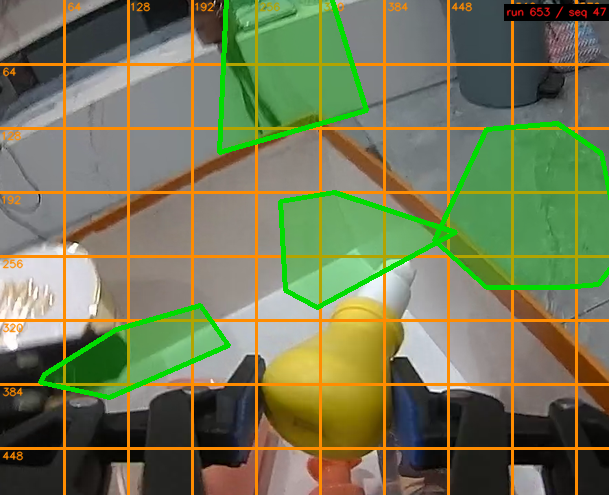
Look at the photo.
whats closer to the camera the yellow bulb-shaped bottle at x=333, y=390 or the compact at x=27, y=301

the yellow bulb-shaped bottle

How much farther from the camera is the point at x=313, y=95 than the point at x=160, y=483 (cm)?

125.3 cm

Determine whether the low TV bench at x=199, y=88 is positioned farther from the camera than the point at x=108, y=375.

yes

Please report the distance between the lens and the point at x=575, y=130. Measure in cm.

105.4 cm

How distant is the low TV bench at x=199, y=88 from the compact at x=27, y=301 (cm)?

115.7 cm

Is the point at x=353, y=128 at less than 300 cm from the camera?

yes

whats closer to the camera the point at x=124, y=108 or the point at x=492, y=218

the point at x=492, y=218

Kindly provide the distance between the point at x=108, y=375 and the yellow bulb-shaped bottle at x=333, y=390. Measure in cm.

9.3 cm

